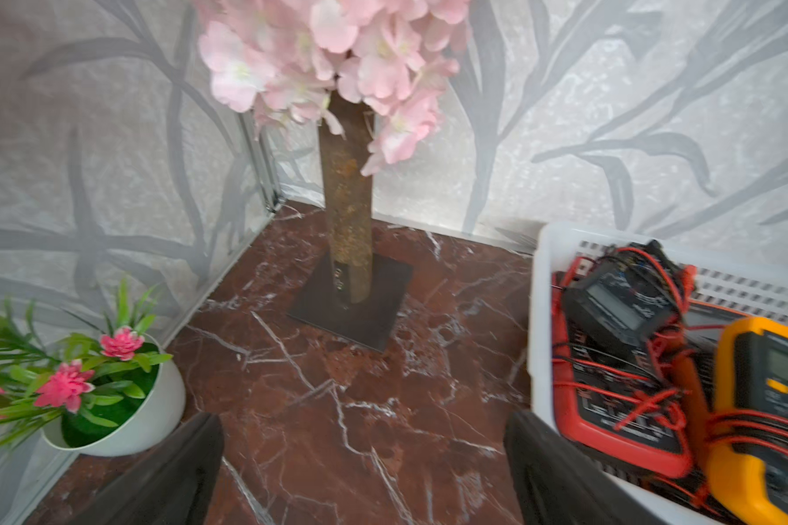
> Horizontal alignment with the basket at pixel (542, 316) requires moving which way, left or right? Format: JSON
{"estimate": "right"}
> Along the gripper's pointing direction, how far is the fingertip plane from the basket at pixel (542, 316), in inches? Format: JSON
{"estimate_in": 6.3}
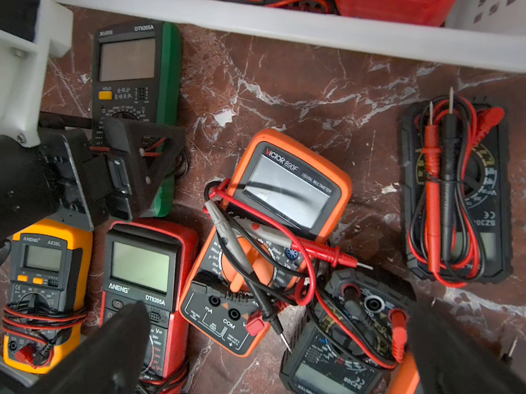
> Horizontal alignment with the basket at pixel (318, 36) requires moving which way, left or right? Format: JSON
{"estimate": "right"}
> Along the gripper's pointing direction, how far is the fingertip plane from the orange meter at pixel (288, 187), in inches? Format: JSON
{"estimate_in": 4.2}
